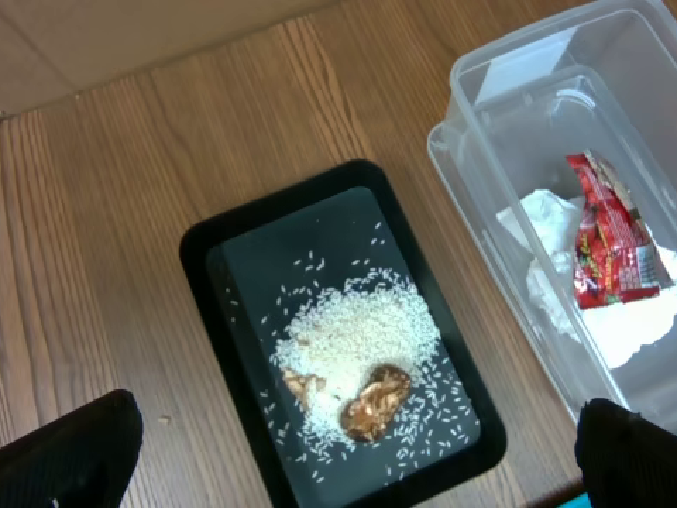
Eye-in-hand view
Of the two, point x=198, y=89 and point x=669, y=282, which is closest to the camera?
point x=669, y=282

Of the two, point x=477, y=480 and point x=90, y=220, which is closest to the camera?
point x=477, y=480

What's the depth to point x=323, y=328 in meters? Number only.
0.40

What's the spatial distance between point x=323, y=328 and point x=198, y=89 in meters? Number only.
0.26

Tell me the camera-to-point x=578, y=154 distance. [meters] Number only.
0.39

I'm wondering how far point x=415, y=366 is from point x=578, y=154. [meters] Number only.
0.23

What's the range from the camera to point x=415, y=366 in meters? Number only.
0.39

